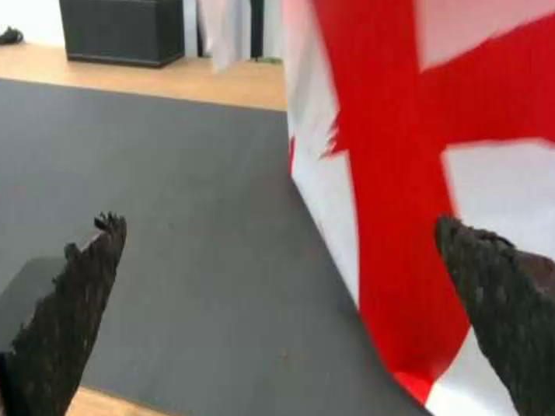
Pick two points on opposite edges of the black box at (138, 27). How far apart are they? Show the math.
True span: about 22.8 cm
Opposite edges: (63, 26), (183, 29)
Span in pixels = sqrt((183 - 63)^2 + (29 - 26)^2) = 120 px
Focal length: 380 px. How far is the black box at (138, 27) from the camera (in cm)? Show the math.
Depth = focal length * true span / span in pixels = 380 * 22.8 / 120 = 72.2 cm
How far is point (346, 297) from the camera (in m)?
0.260
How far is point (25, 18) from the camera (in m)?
0.887
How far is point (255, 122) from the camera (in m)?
0.504
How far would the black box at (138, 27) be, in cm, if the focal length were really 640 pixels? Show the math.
Depth = focal length * true span / span in pixels = 640 * 22.8 / 120 = 121.6 cm
